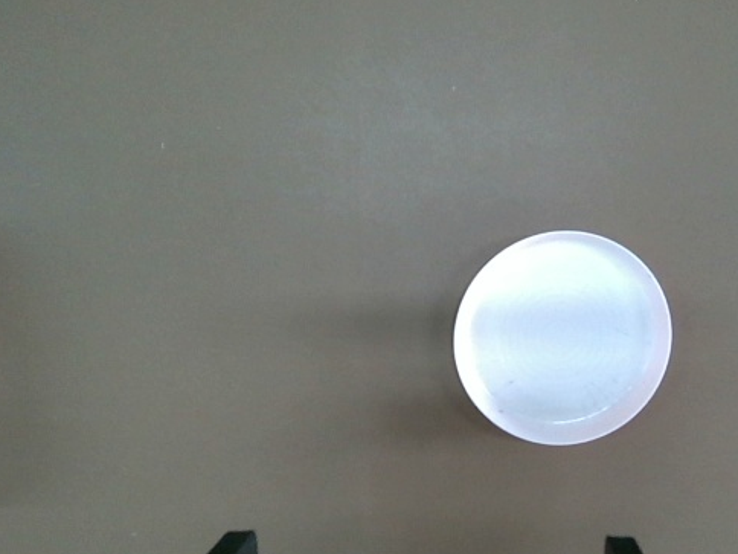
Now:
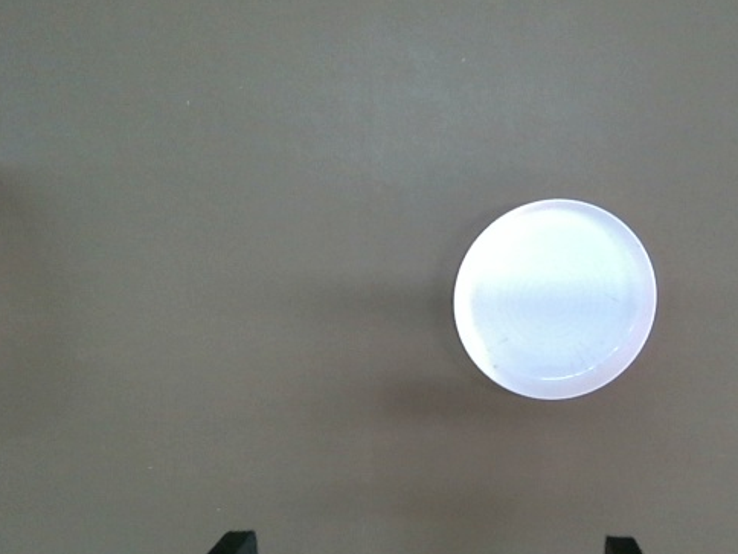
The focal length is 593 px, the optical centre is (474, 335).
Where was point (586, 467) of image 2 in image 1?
[603, 515]
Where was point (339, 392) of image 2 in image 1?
[334, 445]
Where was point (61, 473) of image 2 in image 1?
[39, 543]
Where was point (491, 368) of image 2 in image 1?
[497, 413]
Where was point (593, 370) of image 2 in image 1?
[607, 410]
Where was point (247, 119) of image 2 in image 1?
[227, 160]
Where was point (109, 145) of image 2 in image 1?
[81, 193]
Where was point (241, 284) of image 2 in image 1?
[226, 334]
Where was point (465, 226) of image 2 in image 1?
[463, 263]
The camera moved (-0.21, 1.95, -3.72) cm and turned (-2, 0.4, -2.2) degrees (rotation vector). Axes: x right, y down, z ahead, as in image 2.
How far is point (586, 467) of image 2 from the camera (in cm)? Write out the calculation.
Match in image 1: (603, 515)
Lens distortion: small
Corrected for the turn = (603, 515) rotated by (2, -0.4, 2.2) degrees = (591, 497)
Parallax in y = 497 - 467 = 30 px
Pixels from centre = 497 - 335 = 162 px
Depth = (focal length * move down - pixels from centre * move ahead) / parallax = (593 * 1.95 - 162 * (-3.72)) / 30 = (1156.35 - (-602.64)) / 30 = 1758.99 / 30 = 58.6 cm
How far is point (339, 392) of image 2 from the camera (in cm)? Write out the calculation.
Match in image 1: (334, 445)
Lens distortion: small
Corrected for the turn = (334, 445) rotated by (2, -0.4, 2.2) degrees = (327, 418)
Parallax in y = 418 - 392 = 26 px
Pixels from centre = 418 - 335 = 83 px
Depth = (focal length * move down - pixels from centre * move ahead) / parallax = (593 * 1.95 - 83 * (-3.72)) / 26 = (1156.35 - (-308.76)) / 26 = 1465.11 / 26 = 56.4 cm
